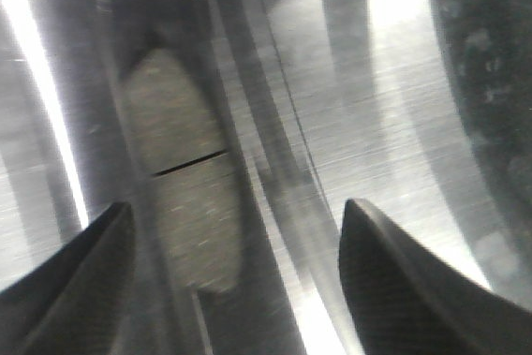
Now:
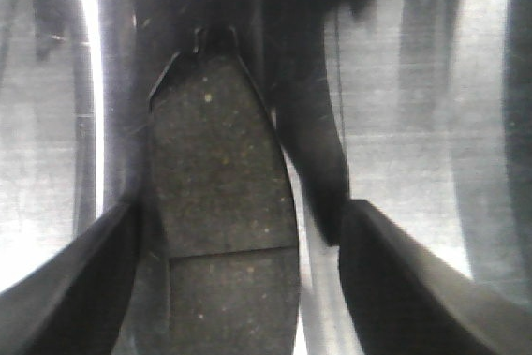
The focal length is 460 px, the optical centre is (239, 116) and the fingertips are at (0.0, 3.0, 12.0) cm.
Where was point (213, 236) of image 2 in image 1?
[173, 155]
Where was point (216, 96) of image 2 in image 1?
[156, 68]
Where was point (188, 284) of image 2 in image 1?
[165, 190]
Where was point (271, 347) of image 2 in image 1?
[223, 218]
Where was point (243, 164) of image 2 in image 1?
[181, 105]
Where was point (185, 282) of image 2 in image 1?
[163, 189]
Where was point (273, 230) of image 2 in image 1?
[208, 143]
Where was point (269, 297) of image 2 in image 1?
[215, 186]
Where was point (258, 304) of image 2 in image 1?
[209, 192]
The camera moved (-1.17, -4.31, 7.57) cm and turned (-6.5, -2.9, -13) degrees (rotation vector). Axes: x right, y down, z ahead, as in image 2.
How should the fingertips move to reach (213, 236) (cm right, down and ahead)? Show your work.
In image 1: (173, 155)
Lens distortion: small
With the camera's turn undone = (173, 155) rotated by (6.5, 2.9, 13) degrees = (195, 90)
Disparity in y = 90 - 236 = -146 px
Pixels from centre = 90 - 116 = -26 px
Depth = (focal length · move down - pixels from centre · move ahead) / disparity = (460 · (-4.31) - (-26) · 7.57) / (-146) = (-1982.6 - (-196.82)) / (-146) = -1785.78 / (-146) = 12.2 cm
Right of the camera = (x - centre x) · depth / focal length = (213 - 239) · 12.2 / 460 = -0.7 cm
Down from the camera = (y - centre y) · depth / focal length = (236 - 116) · 12.2 / 460 = 3.2 cm
From the fingertips = (right, down, depth) - fingertips = (-0.7, 3.2, 12.2) - (0.0, 3.0, 12.0) = (-0.7, 0.2, 0.2) cm
Between the fingers? yes
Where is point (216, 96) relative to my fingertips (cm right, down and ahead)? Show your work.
In image 1: (156, 68)
Lens distortion: small
With the camera's turn undone = (156, 68) rotated by (6.5, 2.9, 13) degrees = (197, 0)
Disparity in y = 0 - 96 = -96 px
Pixels from centre = 0 - 116 = -116 px
Depth = (focal length · move down - pixels from centre · move ahead) / disparity = (460 · (-4.31) - (-116) · 7.57) / (-96) = (-1982.6 - (-878.12)) / (-96) = -1104.48 / (-96) = 11.5 cm
Right of the camera = (x - centre x) · depth / focal length = (216 - 239) · 11.5 / 460 = -0.6 cm
Down from the camera = (y - centre y) · depth / focal length = (96 - 116) · 11.5 / 460 = -0.5 cm
From the fingertips = (right, down, depth) - fingertips = (-0.6, -0.5, 11.5) - (0.0, 3.0, 12.0) = (-0.6, -3.5, -0.5) cm
Between the fingers? no
